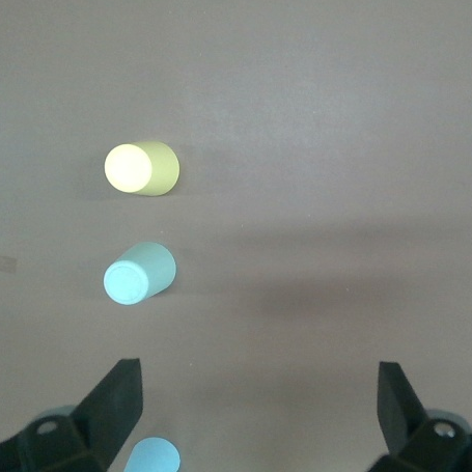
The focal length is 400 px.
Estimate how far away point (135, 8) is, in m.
0.527
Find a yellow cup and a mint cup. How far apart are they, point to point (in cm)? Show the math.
Yellow cup: at (144, 168), depth ≈ 47.2 cm
Mint cup: at (146, 269), depth ≈ 49.9 cm
Offset in the image plane ≈ 12.2 cm
Depth offset = 49.9 - 47.2 = 2.7 cm
Total distance = √(offset in the image plane² + depth offset²) = √(12.2² + 2.7²) = 12.5 cm
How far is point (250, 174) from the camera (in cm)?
55.2
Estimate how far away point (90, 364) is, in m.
0.596
